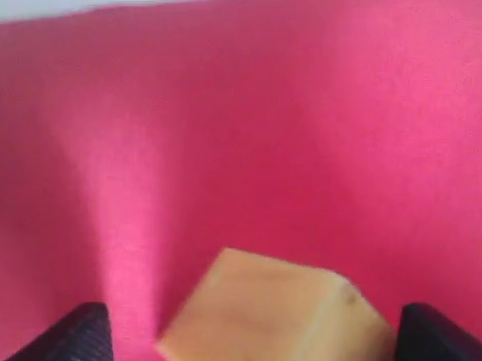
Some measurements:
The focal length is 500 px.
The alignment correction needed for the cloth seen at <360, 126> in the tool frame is 3.1 centimetres to the right and 4.2 centimetres up.
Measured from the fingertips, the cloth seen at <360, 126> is 6.9 centimetres away.
